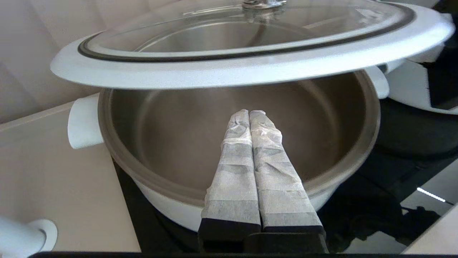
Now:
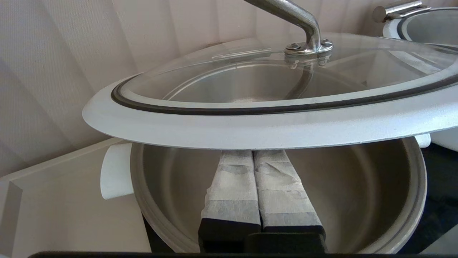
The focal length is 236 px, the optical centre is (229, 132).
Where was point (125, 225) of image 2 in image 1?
[98, 179]
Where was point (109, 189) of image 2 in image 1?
[77, 138]
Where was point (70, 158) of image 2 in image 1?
[37, 117]
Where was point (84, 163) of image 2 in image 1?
[53, 122]
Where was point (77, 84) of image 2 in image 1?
[38, 38]
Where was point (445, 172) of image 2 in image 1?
[400, 126]
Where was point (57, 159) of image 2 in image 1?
[22, 119]
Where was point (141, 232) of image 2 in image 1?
[115, 184]
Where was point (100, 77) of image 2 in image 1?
[63, 31]
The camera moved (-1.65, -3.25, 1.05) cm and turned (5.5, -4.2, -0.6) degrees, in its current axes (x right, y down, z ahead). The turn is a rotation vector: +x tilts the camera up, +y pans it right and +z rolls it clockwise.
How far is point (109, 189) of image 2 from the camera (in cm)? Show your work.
Match in image 1: (77, 138)
Lens distortion: small
With the camera's turn undone = (77, 138) rotated by (-5.5, 4.2, 0.6) degrees = (99, 159)
Parallax in y = 159 - 189 = -30 px
Pixels from centre = 159 - 132 = 27 px
Depth = (focal length × move down - pixels from centre × move ahead) / parallax = (236 × (-3.25) - 27 × 1.05) / (-30) = (-767 - 28.35) / (-30) = -795.35 / (-30) = 26.5 cm
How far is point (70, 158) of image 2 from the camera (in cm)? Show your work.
Match in image 1: (37, 117)
Lens distortion: small
With the camera's turn undone = (37, 117) rotated by (-5.5, 4.2, 0.6) degrees = (65, 138)
Parallax in y = 138 - 158 = -20 px
Pixels from centre = 138 - 132 = 6 px
Depth = (focal length × move down - pixels from centre × move ahead) / parallax = (236 × (-3.25) - 6 × 1.05) / (-20) = (-767 - 6.3) / (-20) = -773.3 / (-20) = 38.7 cm
